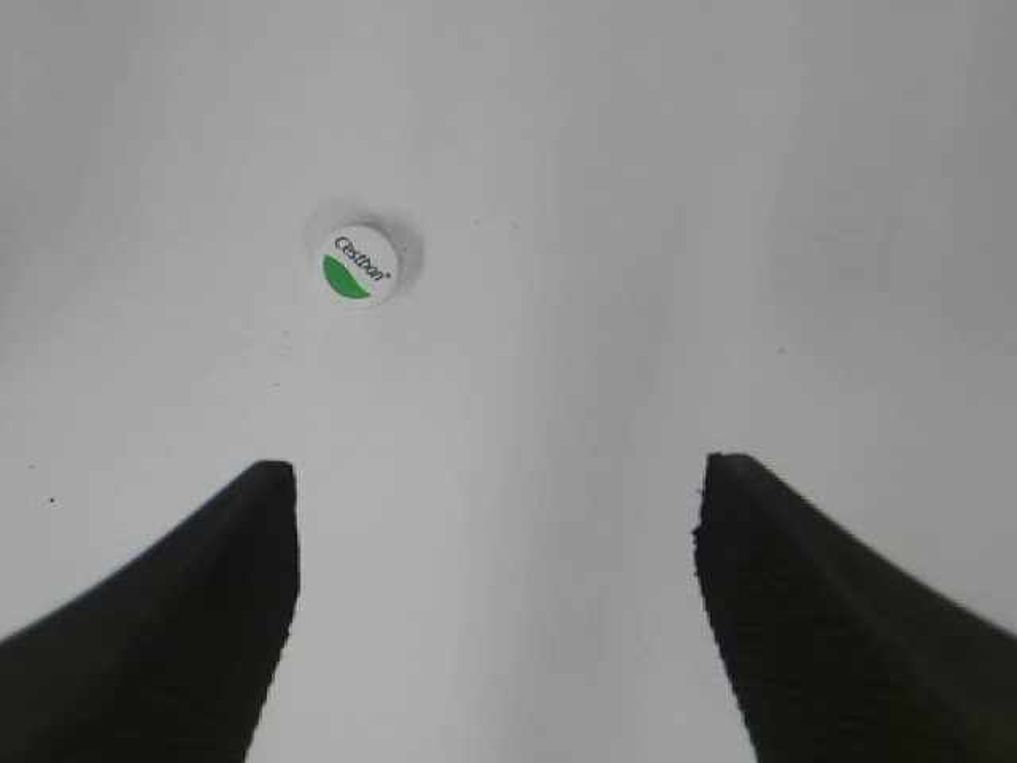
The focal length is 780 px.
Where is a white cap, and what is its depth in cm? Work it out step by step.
Position in the image: (355, 261)
Opposite edges: (335, 231), (382, 301)
Apparent size = sqrt((382 - 335)**2 + (301 - 231)**2) = 84 px
Real size ~ 3.0 cm
Distance = focal length * real size / apparent size = 780 * 3.0 / 84 = 27.9 cm
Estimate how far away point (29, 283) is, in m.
0.286
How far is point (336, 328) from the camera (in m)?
0.297
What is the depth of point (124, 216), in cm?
28.6
